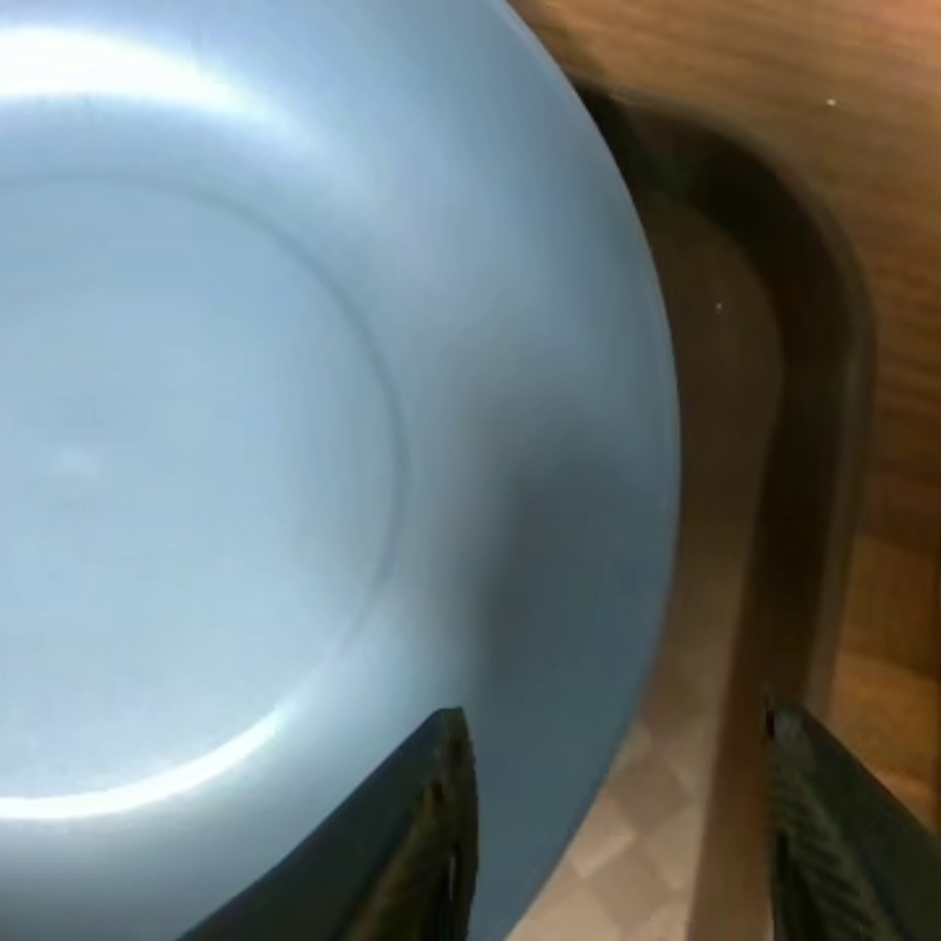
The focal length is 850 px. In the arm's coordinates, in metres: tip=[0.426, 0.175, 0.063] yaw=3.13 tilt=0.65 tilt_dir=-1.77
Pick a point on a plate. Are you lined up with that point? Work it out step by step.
Plate: pixel (228, 414)
Where the gripper would land if lowered straight down: (577, 753)
Error right in the picture ≈ -0.063 m
Error up in the picture ≈ 0.057 m
Picture right, in the arm's axes = (cos(yaw), sin(yaw)) = (cos(3.13), sin(3.13)) = (-1.000, 0.012)
Picture up, in the arm's axes = (-sin(yaw), cos(yaw)) = (-0.012, -1.000)
Move = error right · picture right + error up · picture up = -0.063 · (-1.000, 0.012) + 0.057 · (-0.012, -1.000) = (0.062, -0.058) m
New position = tip + move = (0.426, 0.175) + (0.062, -0.058) = (0.488, 0.117) m
Distance to move = √(0.062² + (-0.058)²) = 0.085 m
Lined up (within 0.02 m)? 0.085 ≥ 0.02, so no
